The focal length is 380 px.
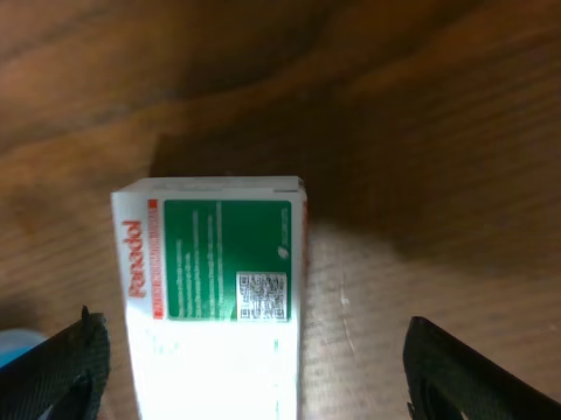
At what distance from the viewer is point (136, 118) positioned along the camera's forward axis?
11.4 centimetres

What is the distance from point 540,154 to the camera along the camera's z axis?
0.109 metres

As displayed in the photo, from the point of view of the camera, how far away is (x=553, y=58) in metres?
0.103

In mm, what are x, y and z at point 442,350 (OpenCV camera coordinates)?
(33, 29, 79)

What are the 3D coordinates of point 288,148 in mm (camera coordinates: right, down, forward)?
(2, -18, 113)

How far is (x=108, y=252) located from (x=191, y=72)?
6.6 centimetres

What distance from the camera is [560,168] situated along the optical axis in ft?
0.359

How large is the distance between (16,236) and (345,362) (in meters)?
0.122

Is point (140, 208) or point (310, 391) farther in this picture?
point (310, 391)

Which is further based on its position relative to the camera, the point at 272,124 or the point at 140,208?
the point at 272,124

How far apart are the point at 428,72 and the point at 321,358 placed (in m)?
0.095

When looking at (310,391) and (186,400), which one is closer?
(186,400)

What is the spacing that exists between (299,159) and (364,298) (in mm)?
49

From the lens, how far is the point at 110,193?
121 mm

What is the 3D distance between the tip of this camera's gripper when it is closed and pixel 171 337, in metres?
0.023

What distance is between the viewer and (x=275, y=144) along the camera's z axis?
113 millimetres

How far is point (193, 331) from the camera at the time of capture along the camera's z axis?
0.326 ft

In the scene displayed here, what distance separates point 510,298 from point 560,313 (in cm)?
1.5

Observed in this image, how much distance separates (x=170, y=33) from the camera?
4.23 inches

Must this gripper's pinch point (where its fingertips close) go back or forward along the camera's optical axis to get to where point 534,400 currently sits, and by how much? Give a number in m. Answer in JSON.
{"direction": "back", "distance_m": 0.034}

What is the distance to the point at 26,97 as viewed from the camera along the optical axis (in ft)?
0.377

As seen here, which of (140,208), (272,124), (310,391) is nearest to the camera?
(140,208)

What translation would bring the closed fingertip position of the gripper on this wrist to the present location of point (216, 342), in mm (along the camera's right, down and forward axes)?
(-11, 1, 5)

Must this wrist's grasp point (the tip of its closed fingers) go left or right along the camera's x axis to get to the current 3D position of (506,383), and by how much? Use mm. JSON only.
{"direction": "right", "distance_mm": 44}

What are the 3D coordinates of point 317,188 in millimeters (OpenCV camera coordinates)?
(11, -7, 115)

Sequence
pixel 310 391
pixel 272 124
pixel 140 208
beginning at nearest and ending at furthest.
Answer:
1. pixel 140 208
2. pixel 272 124
3. pixel 310 391

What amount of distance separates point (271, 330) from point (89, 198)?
0.074 meters
